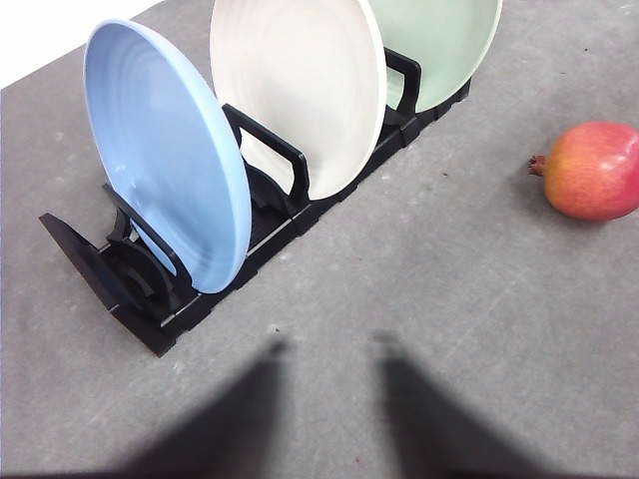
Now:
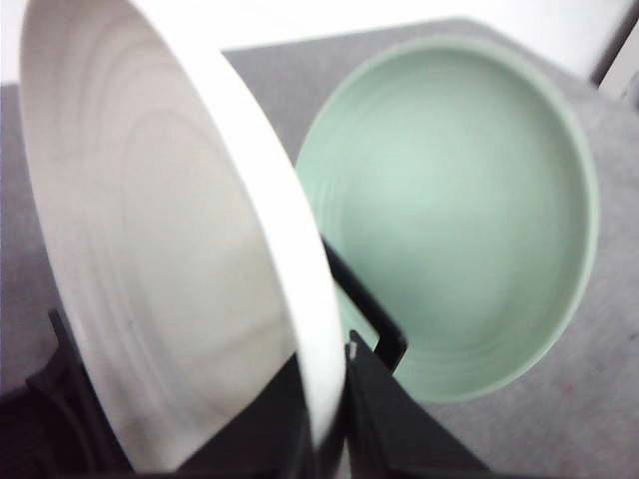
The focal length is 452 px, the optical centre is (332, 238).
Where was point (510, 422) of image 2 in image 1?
[503, 117]
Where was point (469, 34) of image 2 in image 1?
out of view
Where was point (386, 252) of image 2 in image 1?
[394, 32]
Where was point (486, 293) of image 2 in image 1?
[459, 24]
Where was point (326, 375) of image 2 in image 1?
moved
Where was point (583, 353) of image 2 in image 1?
[548, 69]
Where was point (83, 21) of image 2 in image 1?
out of view
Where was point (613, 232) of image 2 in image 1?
out of view
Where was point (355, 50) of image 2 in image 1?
out of view
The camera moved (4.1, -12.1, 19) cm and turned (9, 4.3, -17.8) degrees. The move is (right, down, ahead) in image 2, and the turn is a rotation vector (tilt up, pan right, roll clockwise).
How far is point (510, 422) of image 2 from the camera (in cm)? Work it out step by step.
In image 1: (503, 117)
Lens distortion: small
Without the rotation = (503, 117) rotated by (-9, -4.3, 17.8) degrees = (479, 241)
Disparity in y = 241 - 422 = -181 px
Pixels from centre = 241 - 238 = 3 px
Depth = (focal length * move down - pixels from centre * move ahead) / disparity = (452 * (-12.1) - 3 * 19) / (-181) = (-5469.2 - 57) / (-181) = -5526.2 / (-181) = 30.5 cm
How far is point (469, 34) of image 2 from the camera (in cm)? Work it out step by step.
In image 1: out of view, so can't triangulate
Depth: about 78.8 cm
